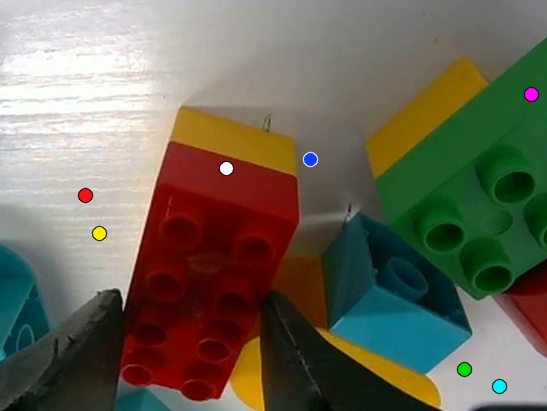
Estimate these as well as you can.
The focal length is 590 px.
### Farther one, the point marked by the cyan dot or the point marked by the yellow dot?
The point marked by the cyan dot lies farther out.

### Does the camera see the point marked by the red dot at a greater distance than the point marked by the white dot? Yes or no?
Yes

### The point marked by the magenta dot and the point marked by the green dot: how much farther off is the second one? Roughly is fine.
That's about 87 mm.

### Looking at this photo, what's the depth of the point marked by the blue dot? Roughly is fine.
Estimated at 160 mm.

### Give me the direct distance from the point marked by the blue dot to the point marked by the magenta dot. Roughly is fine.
roughly 58 mm

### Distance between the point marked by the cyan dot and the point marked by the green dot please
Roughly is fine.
It comes to 16 mm.

